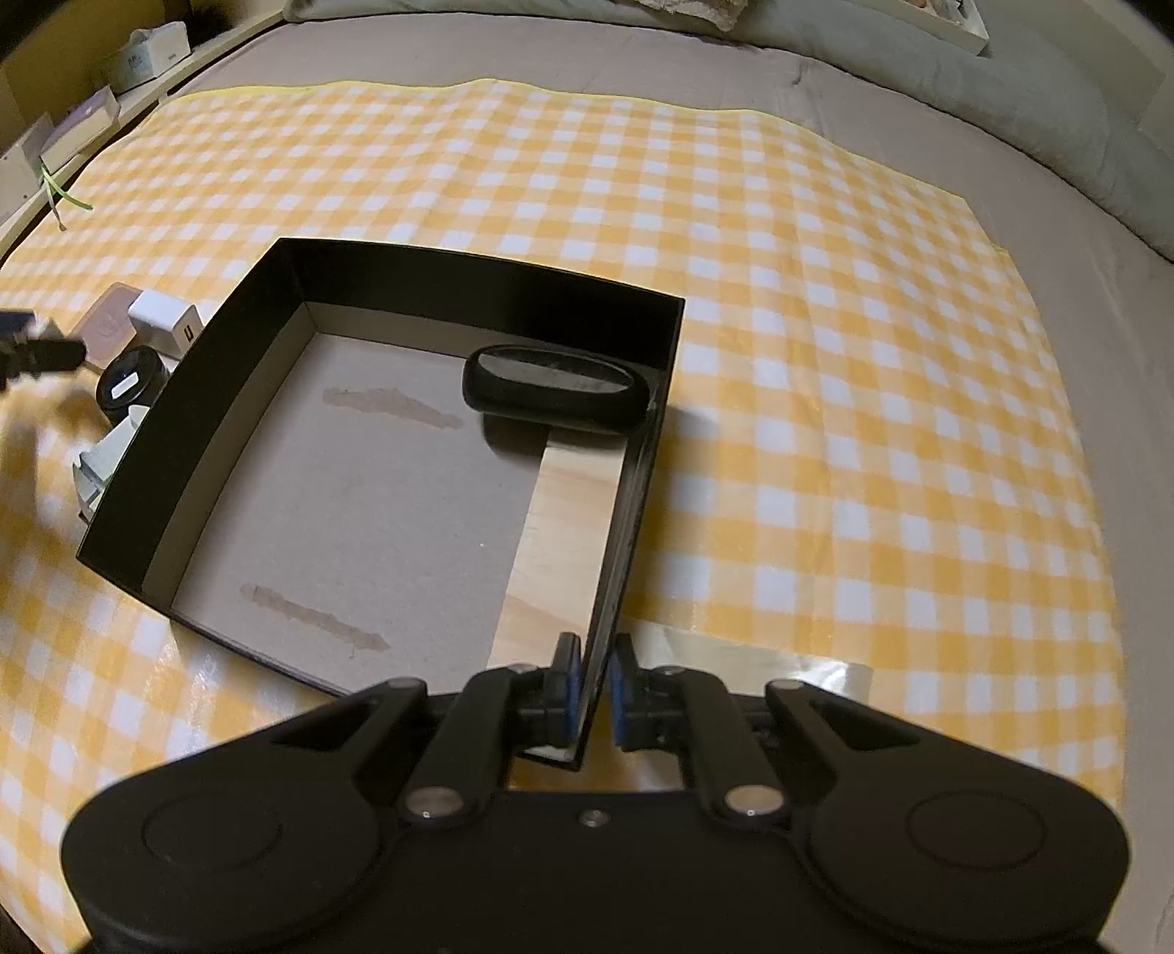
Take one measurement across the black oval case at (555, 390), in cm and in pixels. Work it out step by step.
True size ≈ 3.1 cm
Edges: (550, 425), (561, 353)
Size in the image = √((561 - 550)² + (425 - 353)²) = 73 px
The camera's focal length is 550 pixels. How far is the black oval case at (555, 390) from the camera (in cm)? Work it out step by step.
Depth = focal length × true size / size in the image = 550 × 3.1 / 73 = 23.4 cm
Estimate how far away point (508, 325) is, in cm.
23.7
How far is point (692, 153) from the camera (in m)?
0.38
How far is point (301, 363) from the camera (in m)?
0.25
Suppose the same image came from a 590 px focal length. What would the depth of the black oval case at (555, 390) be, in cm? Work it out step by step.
Depth = focal length × true size / size in the image = 590 × 3.1 / 73 = 25.1 cm
